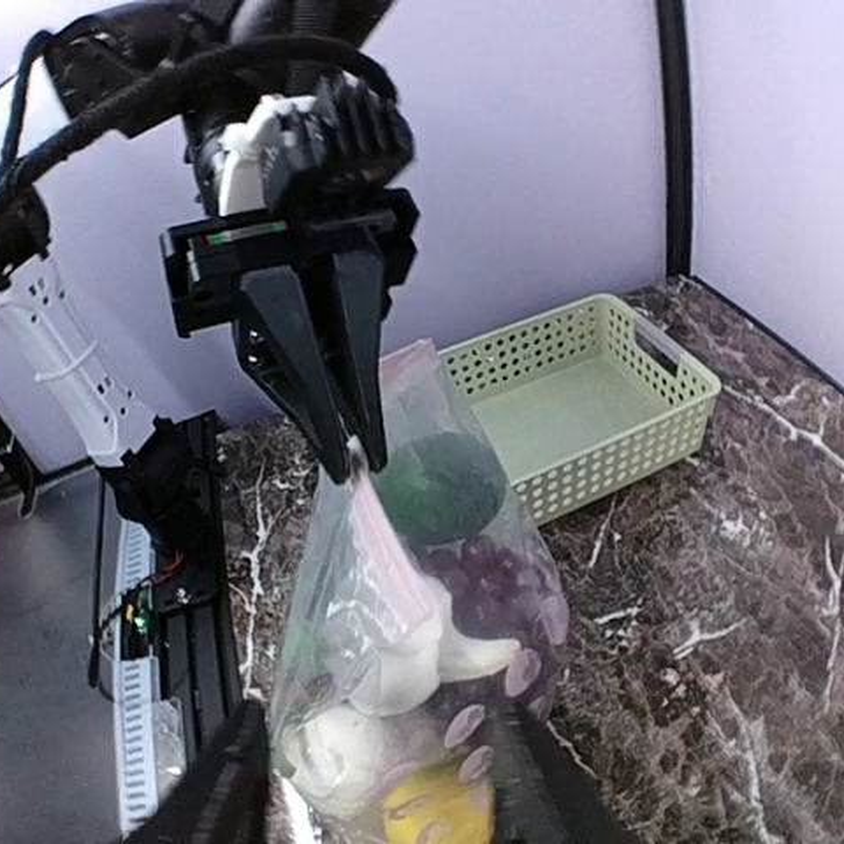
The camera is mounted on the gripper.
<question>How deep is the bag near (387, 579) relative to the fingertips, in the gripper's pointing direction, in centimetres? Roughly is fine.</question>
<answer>The bag near (387, 579) is 8 centimetres ahead.</answer>
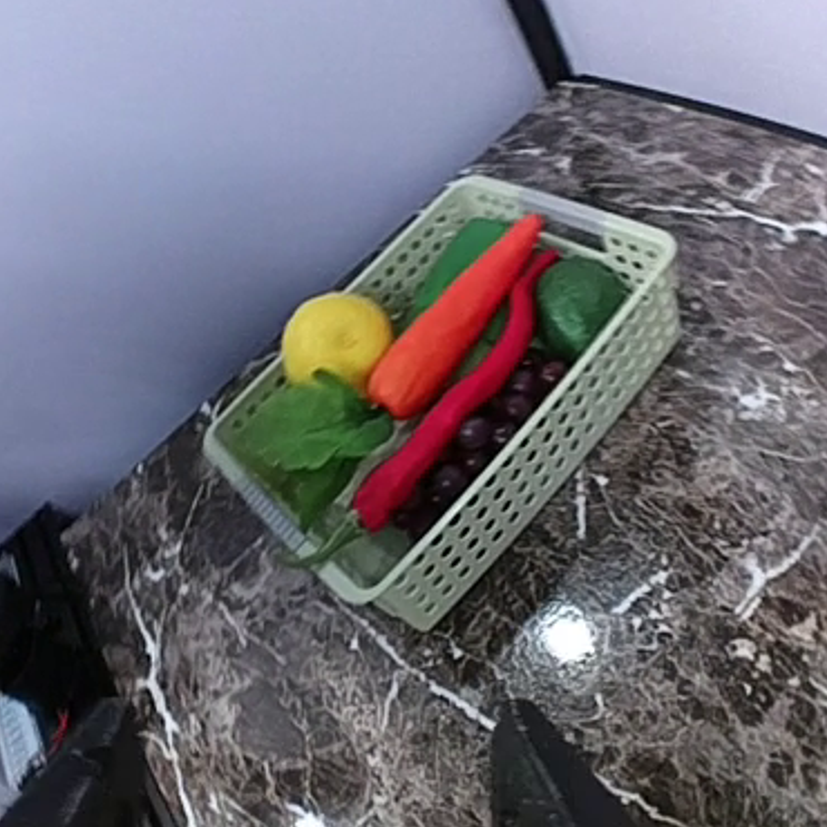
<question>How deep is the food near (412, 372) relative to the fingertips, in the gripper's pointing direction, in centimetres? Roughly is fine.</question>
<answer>The food near (412, 372) is 36 centimetres ahead.</answer>
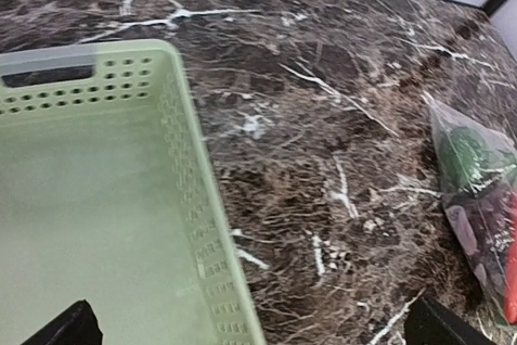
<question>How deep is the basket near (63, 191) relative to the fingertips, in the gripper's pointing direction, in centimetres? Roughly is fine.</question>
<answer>The basket near (63, 191) is 17 centimetres ahead.</answer>
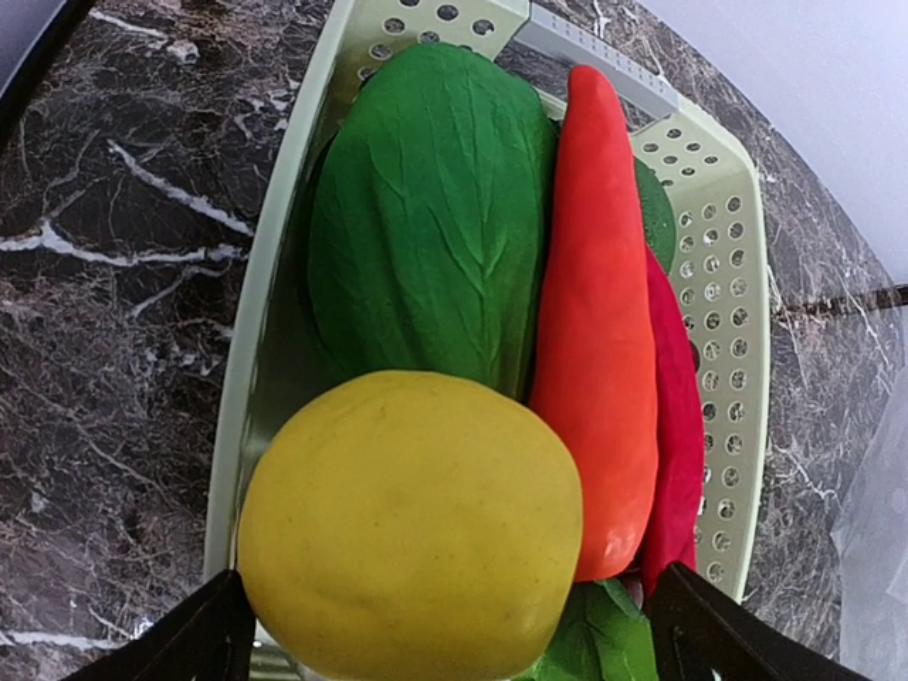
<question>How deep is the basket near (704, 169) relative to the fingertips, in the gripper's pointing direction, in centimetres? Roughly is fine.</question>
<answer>The basket near (704, 169) is 17 centimetres ahead.</answer>
